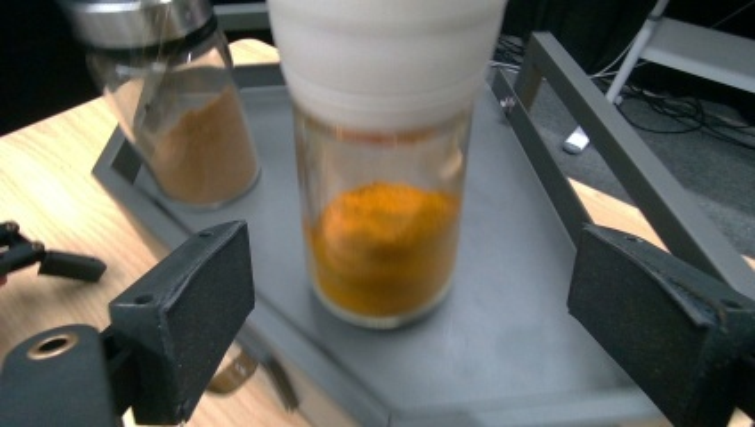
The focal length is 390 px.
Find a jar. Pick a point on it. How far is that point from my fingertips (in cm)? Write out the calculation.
Where the fingertips would meet: pixel (407, 235), depth: about 11.2 cm
Jar: pixel (159, 56), depth: about 15.9 cm
Ahead = object depth - fingertip depth = 15.9 - 11.2 = 4.7 cm
Right of the fingertips: about -9.9 cm
Down from the fingertips: about -7.2 cm
Distance = sqrt(ahead^2 + right^2 + down^2) = sqrt(4.7^2 + (-9.9)^2 + (-7.2)^2) = 13.1 cm
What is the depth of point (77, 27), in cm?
15.0
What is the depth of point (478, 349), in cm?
17.4
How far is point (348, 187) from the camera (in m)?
0.14
